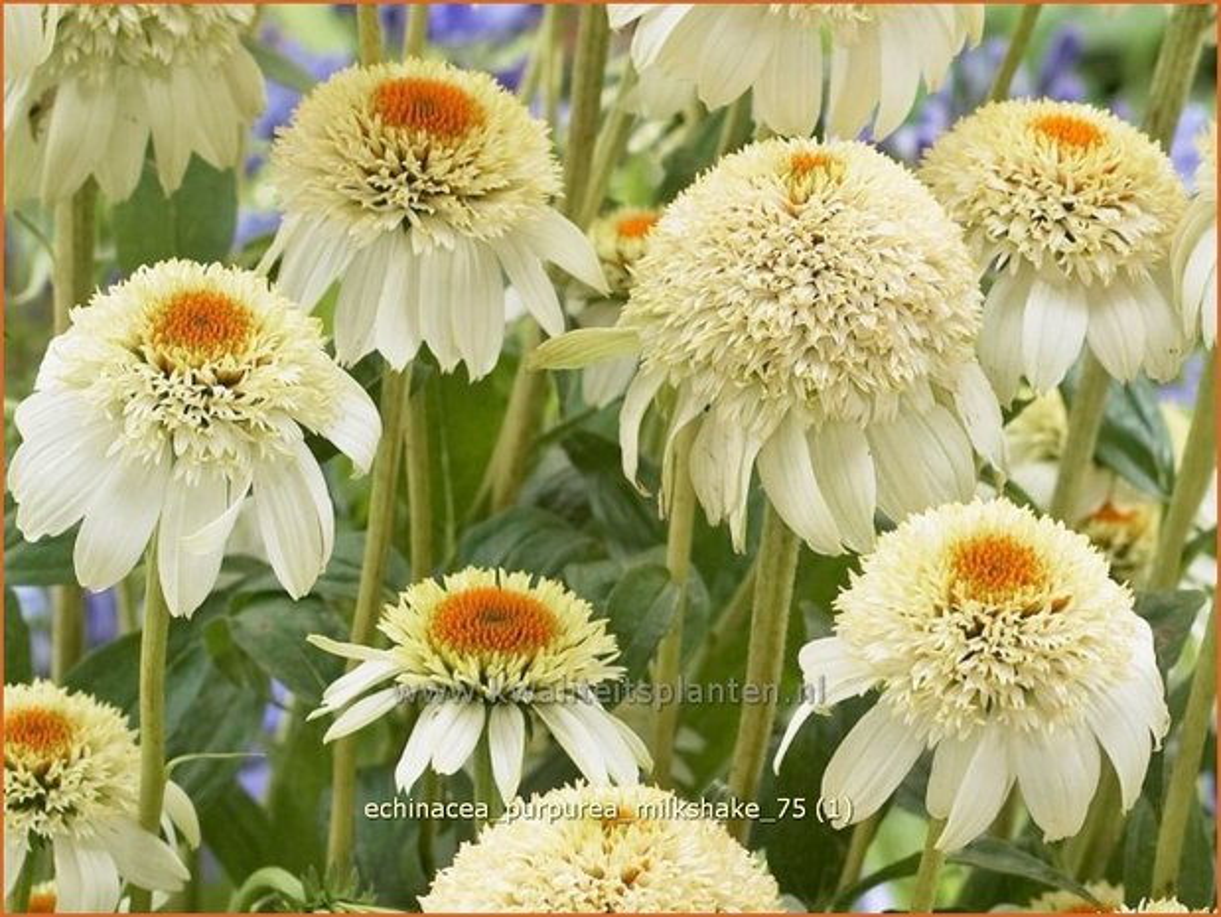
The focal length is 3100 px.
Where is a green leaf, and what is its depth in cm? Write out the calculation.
Pixel: (176, 217)
Endpoints: (115, 243), (235, 194)
Apparent size = √((235 − 115)² + (243 − 194)²) = 130 px
Actual size ≈ 3.4 cm
Depth = focal length × actual size ÷ apparent size = 3100 × 3.4 ÷ 130 = 81.1 cm
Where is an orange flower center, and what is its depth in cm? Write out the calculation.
Pixel: (494, 622)
Endpoints: (432, 620), (557, 624)
Apparent size = √((557 − 432)² + (624 − 620)²) = 125 px
Actual size ≈ 2.6 cm
Depth = focal length × actual size ÷ apparent size = 3100 × 2.6 ÷ 125 = 64.5 cm
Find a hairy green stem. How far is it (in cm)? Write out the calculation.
Pixel: (367, 606)
Endpoints: (332, 870), (399, 373)
Apparent size = √((399 − 332)² + (870 − 373)²) = 501 px
Actual size ≈ 11.3 cm
Depth = focal length × actual size ÷ apparent size = 3100 × 11.3 ÷ 501 = 69.9 cm
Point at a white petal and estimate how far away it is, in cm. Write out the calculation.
Pixel: (294, 517)
Endpoints: (292, 446), (302, 594)
Apparent size = √((302 − 292)² + (594 − 446)²) = 148 px
Actual size ≈ 3.1 cm
Depth = focal length × actual size ÷ apparent size = 3100 × 3.1 ÷ 148 = 64.9 cm
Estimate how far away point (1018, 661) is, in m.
0.603
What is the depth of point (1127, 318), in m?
0.683
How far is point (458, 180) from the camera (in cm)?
68.0
